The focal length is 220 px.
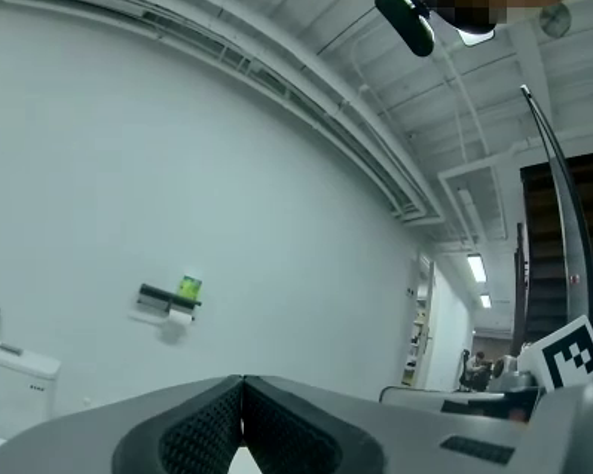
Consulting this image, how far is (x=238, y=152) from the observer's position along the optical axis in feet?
4.486

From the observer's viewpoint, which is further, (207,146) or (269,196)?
(269,196)

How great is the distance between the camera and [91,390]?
593 millimetres

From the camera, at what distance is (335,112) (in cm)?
159.3

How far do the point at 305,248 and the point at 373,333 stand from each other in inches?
46.97

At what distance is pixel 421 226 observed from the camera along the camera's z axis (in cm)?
317.6

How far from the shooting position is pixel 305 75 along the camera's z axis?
1.512m

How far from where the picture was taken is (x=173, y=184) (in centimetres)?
105.1

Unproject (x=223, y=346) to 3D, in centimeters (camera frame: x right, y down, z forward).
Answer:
(-38.0, 60.2, 108.1)

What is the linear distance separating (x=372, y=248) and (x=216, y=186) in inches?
63.50

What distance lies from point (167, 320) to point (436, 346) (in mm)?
3940

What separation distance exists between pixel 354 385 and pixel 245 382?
7.236 ft

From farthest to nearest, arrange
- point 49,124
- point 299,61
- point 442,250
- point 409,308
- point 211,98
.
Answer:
point 442,250, point 409,308, point 299,61, point 211,98, point 49,124

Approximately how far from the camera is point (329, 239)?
1.794 m

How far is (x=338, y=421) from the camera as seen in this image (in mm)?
57

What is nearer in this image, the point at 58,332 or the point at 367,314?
the point at 58,332

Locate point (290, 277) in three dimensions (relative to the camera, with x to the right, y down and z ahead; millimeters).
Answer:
(-35, 263, 1470)

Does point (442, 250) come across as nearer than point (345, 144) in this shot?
No

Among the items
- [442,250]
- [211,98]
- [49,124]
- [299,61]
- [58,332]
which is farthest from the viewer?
[442,250]

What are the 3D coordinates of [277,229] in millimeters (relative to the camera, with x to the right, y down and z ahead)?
(-123, -49, 1460)

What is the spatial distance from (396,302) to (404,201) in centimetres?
114.3

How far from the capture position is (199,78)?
4.182 feet

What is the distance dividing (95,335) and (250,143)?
143.1cm
